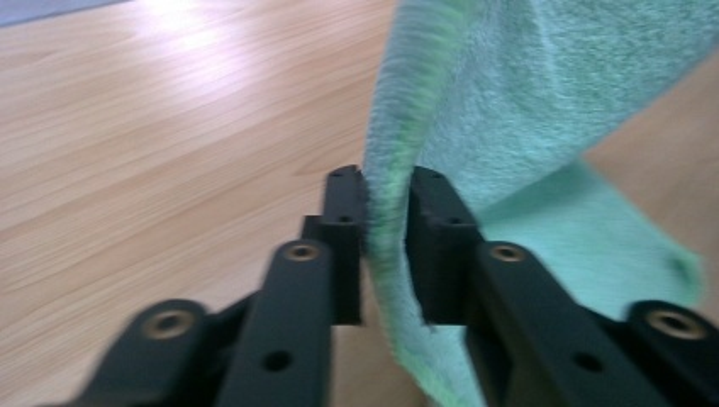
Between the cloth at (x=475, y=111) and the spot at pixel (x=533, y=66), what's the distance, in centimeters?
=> 3.1 cm
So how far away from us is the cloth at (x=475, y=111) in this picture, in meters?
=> 0.169 m
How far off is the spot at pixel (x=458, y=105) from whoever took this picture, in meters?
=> 0.166 m
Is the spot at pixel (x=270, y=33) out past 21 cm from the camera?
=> yes
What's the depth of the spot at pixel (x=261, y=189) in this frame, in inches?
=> 8.3 in
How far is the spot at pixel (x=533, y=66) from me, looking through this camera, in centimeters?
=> 16.4 cm
